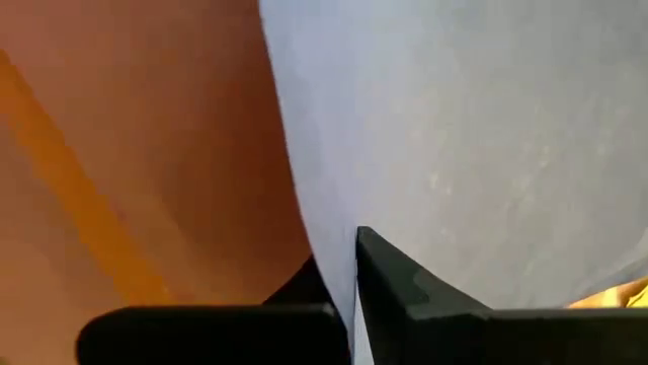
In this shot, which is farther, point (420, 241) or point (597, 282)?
point (597, 282)

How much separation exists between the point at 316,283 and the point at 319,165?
6.3 centimetres

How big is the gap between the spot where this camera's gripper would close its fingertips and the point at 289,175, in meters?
0.033

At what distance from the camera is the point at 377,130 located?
0.131 meters

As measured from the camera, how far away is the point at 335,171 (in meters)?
0.126

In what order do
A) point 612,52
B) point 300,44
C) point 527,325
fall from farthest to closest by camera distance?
point 612,52
point 300,44
point 527,325

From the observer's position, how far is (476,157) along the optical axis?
6.25 inches

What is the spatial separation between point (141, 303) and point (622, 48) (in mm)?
265

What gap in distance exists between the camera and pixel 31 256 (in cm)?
9.0

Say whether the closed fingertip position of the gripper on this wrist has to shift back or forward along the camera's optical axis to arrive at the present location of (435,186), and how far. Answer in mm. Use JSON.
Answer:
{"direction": "forward", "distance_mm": 41}

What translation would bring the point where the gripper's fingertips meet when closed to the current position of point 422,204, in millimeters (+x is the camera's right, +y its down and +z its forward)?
(34, -9, 38)

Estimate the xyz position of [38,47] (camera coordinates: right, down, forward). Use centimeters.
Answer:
(-7.5, -3.6, 8.5)

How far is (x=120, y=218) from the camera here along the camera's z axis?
9.8 centimetres

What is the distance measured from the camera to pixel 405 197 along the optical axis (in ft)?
0.468

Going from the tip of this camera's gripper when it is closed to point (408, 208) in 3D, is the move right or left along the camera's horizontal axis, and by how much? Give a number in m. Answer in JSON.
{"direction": "right", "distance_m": 0.026}

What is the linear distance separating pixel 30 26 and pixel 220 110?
50 millimetres

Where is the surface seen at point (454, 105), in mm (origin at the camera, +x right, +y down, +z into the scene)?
(58, -35, 148)

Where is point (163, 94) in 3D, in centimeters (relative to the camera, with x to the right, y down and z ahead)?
(-4.9, -2.7, 9.8)

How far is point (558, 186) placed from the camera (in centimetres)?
18.6

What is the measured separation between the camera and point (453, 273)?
161 millimetres

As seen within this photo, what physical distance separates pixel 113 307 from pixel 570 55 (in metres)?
0.232

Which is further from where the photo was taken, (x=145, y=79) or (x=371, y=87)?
(x=371, y=87)

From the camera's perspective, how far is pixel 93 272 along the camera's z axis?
0.097 meters

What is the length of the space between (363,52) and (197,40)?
0.193ft

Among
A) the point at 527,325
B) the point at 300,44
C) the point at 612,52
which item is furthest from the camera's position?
the point at 612,52

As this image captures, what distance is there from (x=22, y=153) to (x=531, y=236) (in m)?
0.222

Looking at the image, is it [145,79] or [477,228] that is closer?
[145,79]
